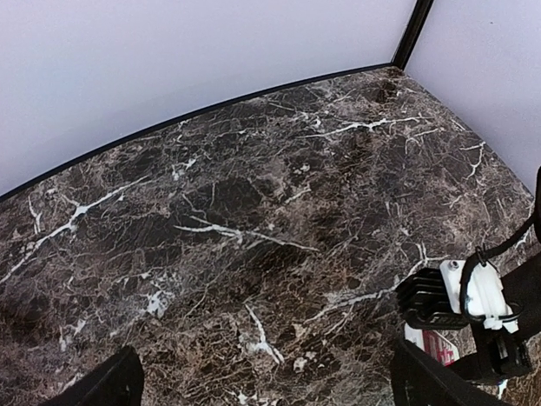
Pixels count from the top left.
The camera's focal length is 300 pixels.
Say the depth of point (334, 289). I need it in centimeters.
about 32.0 centimeters
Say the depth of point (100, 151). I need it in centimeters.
about 38.7 centimeters
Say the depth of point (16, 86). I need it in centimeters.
about 25.7 centimeters
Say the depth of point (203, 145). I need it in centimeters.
about 41.5 centimeters
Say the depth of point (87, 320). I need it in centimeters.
about 25.8 centimeters
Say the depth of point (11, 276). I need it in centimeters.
about 26.2 centimeters
